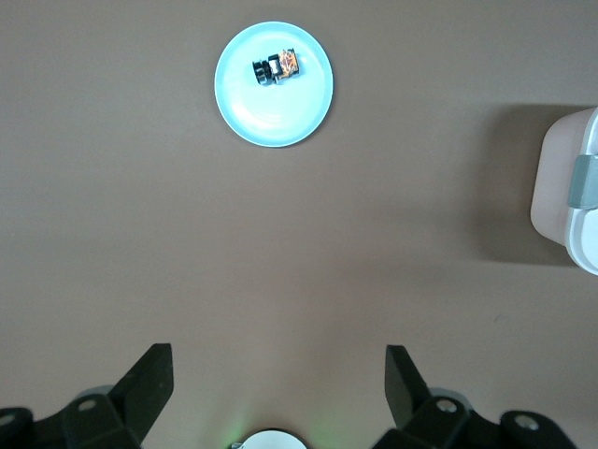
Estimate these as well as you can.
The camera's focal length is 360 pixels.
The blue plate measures 7.2 in across.
